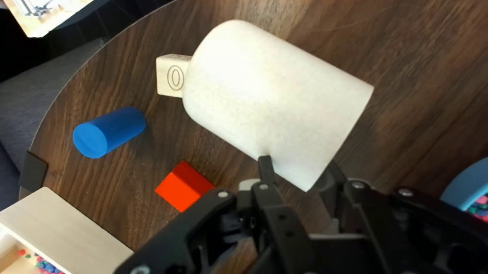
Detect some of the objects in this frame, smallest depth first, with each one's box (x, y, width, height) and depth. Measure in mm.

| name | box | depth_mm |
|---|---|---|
| blue cylinder | [72, 107, 74, 52] | 216 |
| wooden number block | [156, 54, 35, 43] | 218 |
| red block | [155, 161, 59, 51] | 255 |
| wooden box | [0, 187, 133, 87] | 292 |

